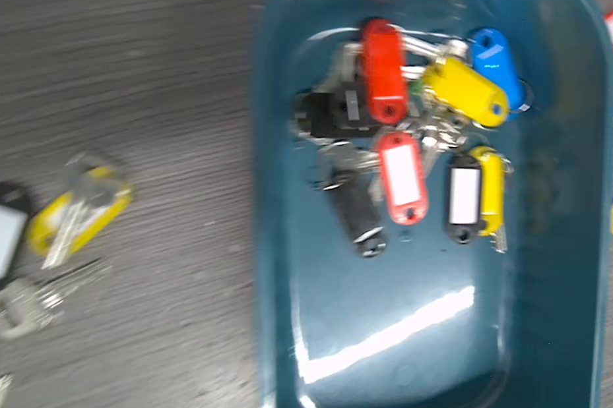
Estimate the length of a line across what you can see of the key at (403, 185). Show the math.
Actual size ≈ 4.9 cm
Opposite edges: (396, 132), (409, 224)
Size in pixels = sqrt((409 - 396)^2 + (224 - 132)^2) = 93 px
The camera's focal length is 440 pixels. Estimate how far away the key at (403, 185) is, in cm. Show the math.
Distance from the camera = focal length * actual size / size in pixels = 440 * 4.9 / 93 = 23.2 cm
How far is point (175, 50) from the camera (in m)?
0.214
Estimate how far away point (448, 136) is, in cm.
24.9
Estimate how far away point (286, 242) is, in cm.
23.3
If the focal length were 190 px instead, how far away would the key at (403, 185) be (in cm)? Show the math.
Distance from the camera = focal length * actual size / size in pixels = 190 * 4.9 / 93 = 10.0 cm
